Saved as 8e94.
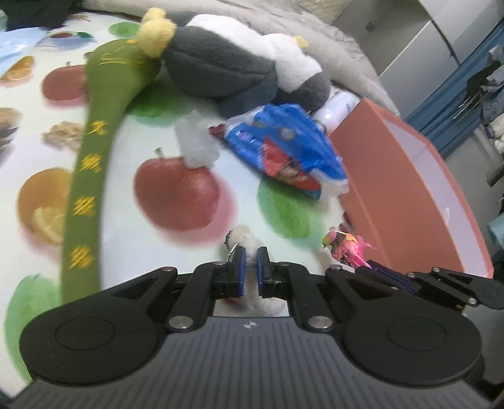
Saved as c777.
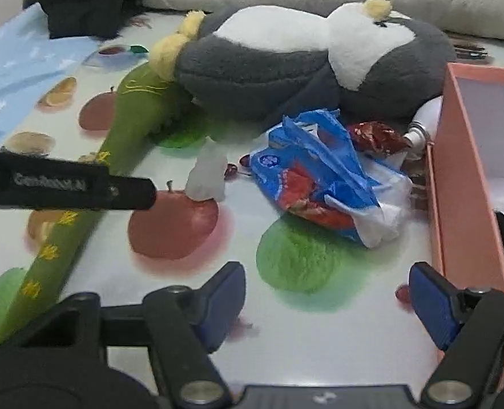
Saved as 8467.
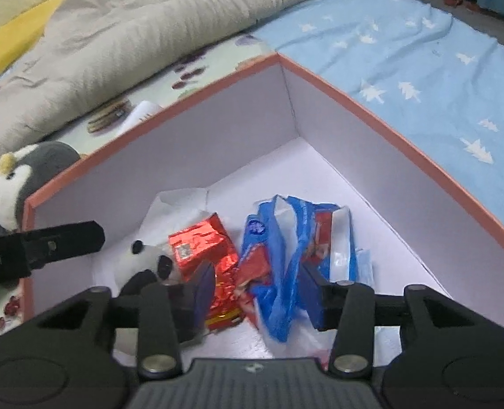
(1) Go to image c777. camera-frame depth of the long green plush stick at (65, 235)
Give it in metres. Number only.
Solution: 0.343
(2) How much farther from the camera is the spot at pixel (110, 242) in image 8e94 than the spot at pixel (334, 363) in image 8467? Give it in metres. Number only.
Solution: 0.102
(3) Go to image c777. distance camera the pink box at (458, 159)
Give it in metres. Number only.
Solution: 0.263
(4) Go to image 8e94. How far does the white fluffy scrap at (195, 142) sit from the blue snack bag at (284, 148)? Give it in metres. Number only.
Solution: 0.102
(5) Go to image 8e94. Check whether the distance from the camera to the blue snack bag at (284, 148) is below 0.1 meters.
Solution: No.
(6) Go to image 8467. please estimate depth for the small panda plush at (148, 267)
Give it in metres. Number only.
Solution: 0.273
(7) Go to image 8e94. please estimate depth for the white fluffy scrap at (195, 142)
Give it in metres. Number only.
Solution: 0.237
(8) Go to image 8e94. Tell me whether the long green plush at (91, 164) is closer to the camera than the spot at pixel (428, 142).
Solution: Yes.
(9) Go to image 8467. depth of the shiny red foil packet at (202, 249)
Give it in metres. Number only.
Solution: 0.302
